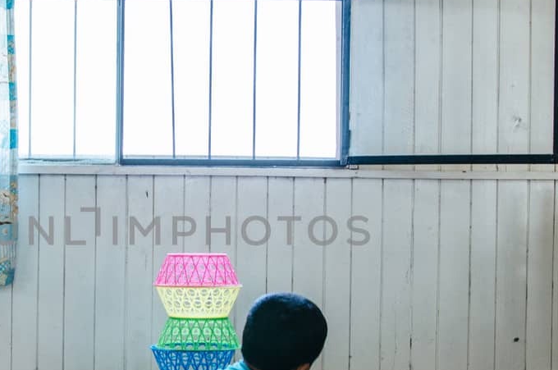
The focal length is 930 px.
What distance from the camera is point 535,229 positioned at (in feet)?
13.2

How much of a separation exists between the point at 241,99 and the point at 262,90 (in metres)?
0.09

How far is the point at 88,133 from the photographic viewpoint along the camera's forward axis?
3.91 m

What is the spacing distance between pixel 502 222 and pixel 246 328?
70.1 inches

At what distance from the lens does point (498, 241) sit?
13.1 ft

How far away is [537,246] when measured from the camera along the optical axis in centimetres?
401

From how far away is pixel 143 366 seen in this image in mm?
3818

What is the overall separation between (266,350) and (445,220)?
5.45 feet

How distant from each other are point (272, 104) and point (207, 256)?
855mm

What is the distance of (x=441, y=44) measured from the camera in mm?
3987

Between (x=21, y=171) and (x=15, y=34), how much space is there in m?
0.57

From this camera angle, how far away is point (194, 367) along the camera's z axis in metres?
3.31

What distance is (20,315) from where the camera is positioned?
378 cm

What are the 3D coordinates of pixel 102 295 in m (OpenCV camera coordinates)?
(-0.74, 0.46, 3.83)

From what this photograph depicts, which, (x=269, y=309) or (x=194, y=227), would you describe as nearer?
(x=269, y=309)

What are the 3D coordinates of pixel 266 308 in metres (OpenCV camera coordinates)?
(-0.04, 0.34, 2.53)

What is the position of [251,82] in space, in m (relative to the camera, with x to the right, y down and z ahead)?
(-0.12, -0.43, 3.97)

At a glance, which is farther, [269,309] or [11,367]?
[11,367]

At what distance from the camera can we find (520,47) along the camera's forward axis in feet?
13.2

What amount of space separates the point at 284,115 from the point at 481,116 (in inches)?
32.0
